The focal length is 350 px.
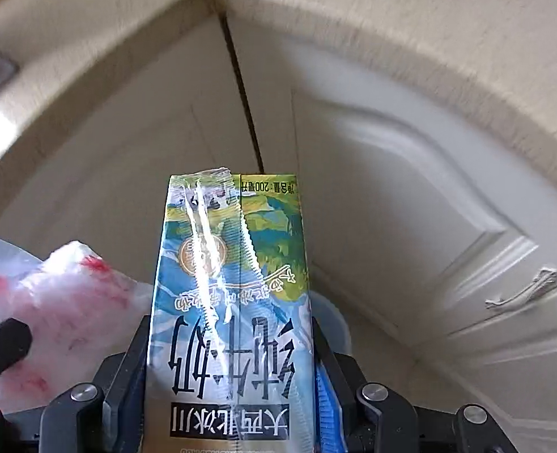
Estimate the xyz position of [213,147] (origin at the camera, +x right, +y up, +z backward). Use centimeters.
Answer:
(-7.5, 9.4, -40.2)

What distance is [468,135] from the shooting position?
20.9 centimetres

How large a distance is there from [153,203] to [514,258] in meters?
0.375

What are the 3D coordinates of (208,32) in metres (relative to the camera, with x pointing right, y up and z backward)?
(-0.059, 0.180, -0.283)

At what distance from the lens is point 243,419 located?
0.081 meters

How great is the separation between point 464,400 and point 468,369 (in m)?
0.291

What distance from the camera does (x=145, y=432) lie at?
0.250ft

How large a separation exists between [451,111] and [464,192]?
83 millimetres

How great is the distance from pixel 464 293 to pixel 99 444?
420mm

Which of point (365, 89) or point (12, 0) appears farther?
point (12, 0)

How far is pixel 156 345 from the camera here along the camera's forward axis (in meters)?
0.090

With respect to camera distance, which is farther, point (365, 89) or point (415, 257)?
point (415, 257)

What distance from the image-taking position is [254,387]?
0.281 feet

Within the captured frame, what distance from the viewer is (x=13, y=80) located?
0.747 feet

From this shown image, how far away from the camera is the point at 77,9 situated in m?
0.264

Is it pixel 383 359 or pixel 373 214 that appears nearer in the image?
pixel 373 214

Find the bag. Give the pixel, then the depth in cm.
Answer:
(32, 303), 10.9 cm

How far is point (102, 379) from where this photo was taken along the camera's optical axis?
7.5 centimetres
